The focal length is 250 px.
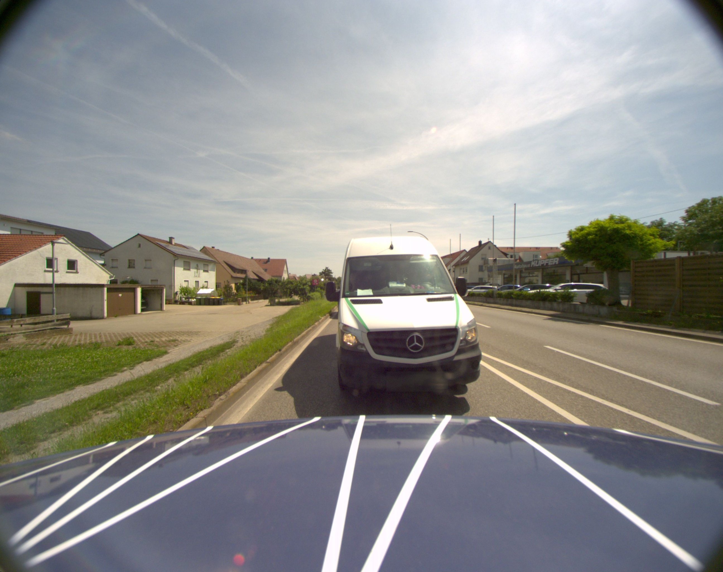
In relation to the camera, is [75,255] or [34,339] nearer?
[34,339]

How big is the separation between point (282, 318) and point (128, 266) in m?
30.6

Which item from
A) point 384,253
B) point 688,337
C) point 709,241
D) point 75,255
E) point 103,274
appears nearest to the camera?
point 384,253

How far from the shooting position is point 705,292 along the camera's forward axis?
7.30 metres

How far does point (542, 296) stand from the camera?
47.4 feet

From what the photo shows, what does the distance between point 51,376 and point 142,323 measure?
12957 millimetres

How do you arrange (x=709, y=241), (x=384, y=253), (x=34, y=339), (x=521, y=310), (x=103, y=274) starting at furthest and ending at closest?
(x=709, y=241) → (x=103, y=274) → (x=521, y=310) → (x=34, y=339) → (x=384, y=253)

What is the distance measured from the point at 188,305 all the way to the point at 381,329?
38425 millimetres

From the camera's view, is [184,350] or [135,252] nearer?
[184,350]

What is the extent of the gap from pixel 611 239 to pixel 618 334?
15.8ft

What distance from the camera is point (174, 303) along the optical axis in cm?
3395

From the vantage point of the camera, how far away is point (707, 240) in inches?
1349

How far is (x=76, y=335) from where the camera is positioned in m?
12.3

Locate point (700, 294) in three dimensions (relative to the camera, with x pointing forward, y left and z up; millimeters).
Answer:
(7396, -9842, -158)

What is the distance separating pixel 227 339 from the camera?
1057cm

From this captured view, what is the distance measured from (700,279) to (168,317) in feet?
91.4

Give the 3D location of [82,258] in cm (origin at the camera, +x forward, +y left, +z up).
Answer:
(2249, 2485, 270)

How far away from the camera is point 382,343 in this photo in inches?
116

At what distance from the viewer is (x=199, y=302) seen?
3341 centimetres

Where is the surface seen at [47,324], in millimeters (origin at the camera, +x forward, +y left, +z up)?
(11249, 13959, -1559)

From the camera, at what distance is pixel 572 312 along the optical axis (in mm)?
12111

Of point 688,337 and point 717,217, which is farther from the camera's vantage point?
point 717,217

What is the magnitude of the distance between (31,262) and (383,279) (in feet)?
94.2
